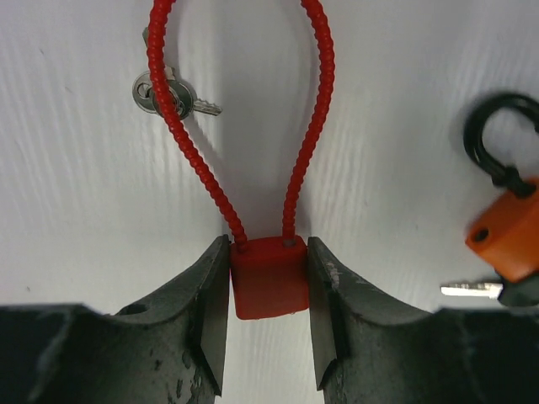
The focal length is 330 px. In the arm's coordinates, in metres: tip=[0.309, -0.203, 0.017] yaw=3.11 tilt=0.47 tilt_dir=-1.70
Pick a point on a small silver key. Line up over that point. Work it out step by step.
Small silver key: pixel (184, 97)
Where the gripper would land: (269, 243)
Error right in the image ≈ -0.031 m
Error up in the image ≈ 0.064 m
Image right, in the arm's axes = (cos(yaw), sin(yaw)) = (cos(3.11), sin(3.11)) = (-1.000, 0.032)
Image up, in the arm's axes = (-sin(yaw), cos(yaw)) = (-0.032, -1.000)
Move = error right × image right + error up × image up = -0.031 × (-1.000, 0.032) + 0.064 × (-0.032, -1.000) = (0.029, -0.065) m
Target = tip + move = (0.309, -0.203) + (0.029, -0.065) = (0.338, -0.268) m
Distance to move = √(0.029² + (-0.065)²) = 0.071 m
Lined up to begin with (within 0.02 m)? 0.071 ≥ 0.02, so no
